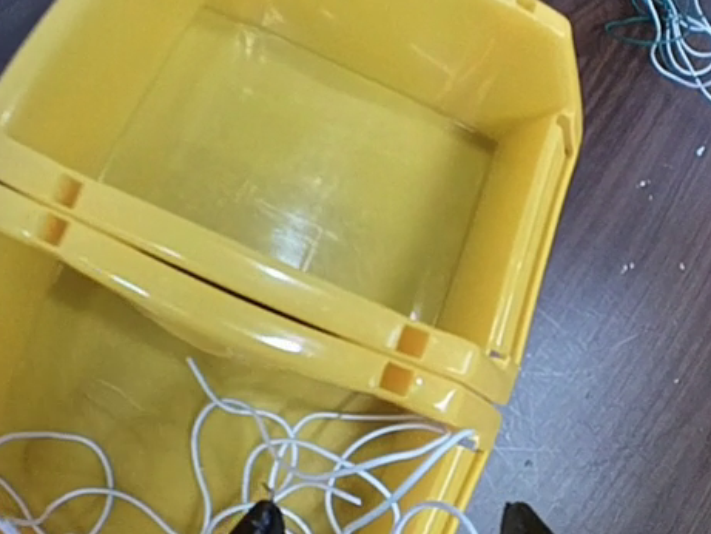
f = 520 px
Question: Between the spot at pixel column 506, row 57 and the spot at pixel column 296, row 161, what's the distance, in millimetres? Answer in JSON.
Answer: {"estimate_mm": 89}

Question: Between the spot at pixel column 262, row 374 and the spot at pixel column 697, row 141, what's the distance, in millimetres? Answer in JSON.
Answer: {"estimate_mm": 273}

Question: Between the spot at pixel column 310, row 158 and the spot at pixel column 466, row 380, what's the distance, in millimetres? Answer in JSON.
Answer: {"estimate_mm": 115}

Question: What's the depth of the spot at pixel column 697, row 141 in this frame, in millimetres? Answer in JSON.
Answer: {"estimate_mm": 257}

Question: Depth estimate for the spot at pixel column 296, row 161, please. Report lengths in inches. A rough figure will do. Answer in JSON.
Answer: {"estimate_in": 8}

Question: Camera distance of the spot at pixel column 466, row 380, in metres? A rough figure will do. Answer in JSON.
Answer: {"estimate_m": 0.12}

